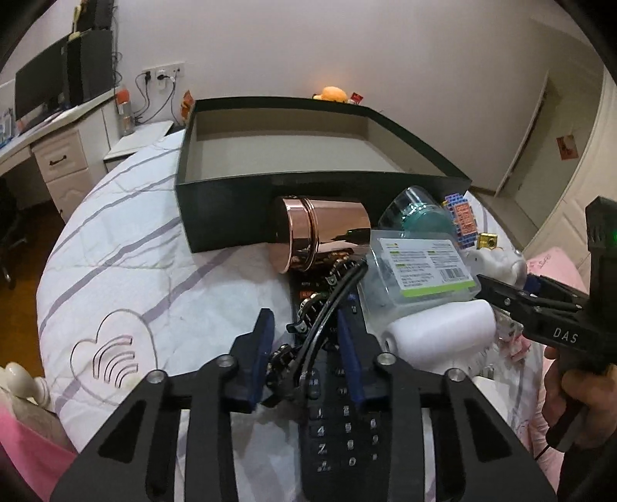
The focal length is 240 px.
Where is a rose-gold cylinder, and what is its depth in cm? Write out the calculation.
Pixel: (316, 232)
Edge pixels: (318, 266), (323, 200)
Apparent size = √((323 - 318)² + (266 - 200)²) = 66 px
Real size ≈ 3.8 cm
Depth = focal length × real size / apparent size = 240 × 3.8 / 66 = 13.8 cm
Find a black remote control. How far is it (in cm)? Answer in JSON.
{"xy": [343, 443], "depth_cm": 7.7}
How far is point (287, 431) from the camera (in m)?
0.091
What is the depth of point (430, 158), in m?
0.254
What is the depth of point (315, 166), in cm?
26.4
